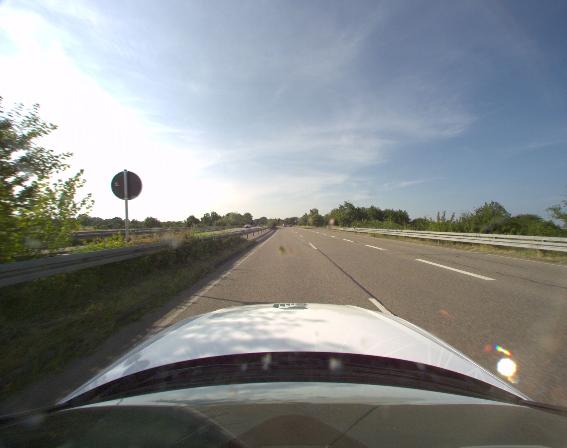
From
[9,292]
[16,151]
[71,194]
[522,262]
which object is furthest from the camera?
[522,262]

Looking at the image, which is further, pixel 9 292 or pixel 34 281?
pixel 34 281

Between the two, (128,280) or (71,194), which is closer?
(71,194)

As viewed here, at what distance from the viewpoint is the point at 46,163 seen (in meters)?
2.92

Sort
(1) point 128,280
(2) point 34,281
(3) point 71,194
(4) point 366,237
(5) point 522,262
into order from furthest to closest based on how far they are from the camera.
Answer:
1. (4) point 366,237
2. (5) point 522,262
3. (1) point 128,280
4. (3) point 71,194
5. (2) point 34,281

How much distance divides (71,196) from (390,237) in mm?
21951

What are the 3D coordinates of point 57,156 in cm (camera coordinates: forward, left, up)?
(286, 310, 88)

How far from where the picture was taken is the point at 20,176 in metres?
2.78

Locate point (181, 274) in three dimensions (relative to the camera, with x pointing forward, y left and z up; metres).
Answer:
(5.63, 2.81, -1.35)

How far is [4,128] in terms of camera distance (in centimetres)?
236

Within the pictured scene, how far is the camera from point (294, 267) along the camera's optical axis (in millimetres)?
7443

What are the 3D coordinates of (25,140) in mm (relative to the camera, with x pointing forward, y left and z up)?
(2900, 3575, 1110)

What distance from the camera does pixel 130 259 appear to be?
5209mm

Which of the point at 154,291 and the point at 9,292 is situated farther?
the point at 154,291

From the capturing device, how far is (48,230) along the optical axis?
11.0 feet

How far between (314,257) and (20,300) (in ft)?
26.8

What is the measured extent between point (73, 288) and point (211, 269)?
3.53m

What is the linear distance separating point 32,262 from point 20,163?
1.50 metres

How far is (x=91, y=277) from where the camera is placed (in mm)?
3997

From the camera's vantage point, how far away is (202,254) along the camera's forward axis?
849cm

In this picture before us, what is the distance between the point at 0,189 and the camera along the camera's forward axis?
2.75 metres

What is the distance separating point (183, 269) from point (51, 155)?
4.36 metres

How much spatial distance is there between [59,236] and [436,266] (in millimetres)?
9663
